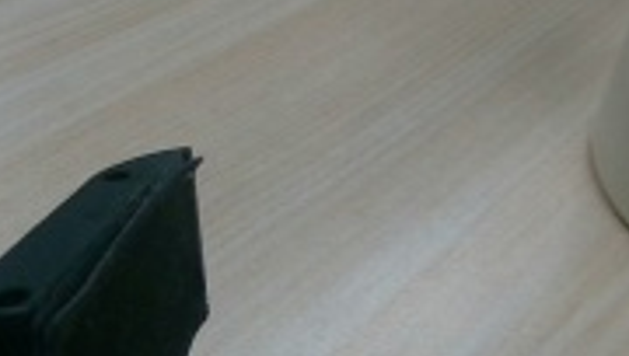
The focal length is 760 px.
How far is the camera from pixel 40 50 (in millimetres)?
199

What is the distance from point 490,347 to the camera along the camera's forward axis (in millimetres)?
150

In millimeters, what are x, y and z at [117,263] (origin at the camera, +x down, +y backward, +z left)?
(8, -78, 19)

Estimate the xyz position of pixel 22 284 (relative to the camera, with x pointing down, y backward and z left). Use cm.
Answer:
(0.9, -7.0, 2.5)

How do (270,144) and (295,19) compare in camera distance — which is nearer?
(270,144)

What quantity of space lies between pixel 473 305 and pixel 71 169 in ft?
0.301

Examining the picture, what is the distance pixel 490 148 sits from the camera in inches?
7.24

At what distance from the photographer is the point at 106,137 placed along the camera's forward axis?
0.595 ft

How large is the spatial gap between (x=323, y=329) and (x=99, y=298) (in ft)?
0.266

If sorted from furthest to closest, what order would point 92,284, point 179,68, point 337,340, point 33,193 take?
point 179,68
point 33,193
point 337,340
point 92,284

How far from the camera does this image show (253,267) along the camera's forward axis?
6.31 inches

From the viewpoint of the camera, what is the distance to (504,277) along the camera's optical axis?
0.160 meters

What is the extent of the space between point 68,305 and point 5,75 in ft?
0.453

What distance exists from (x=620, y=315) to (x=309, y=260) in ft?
0.219

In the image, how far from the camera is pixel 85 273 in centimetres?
7.4

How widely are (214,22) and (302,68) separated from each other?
0.094 ft

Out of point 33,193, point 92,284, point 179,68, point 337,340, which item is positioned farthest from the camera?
point 179,68

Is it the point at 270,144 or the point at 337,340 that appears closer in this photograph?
the point at 337,340

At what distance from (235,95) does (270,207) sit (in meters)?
0.036

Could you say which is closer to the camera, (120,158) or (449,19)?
(120,158)

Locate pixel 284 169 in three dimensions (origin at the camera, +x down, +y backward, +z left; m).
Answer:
(-0.002, -0.177, 0.006)

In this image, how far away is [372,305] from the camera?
0.155m

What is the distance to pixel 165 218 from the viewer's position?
8.9 cm
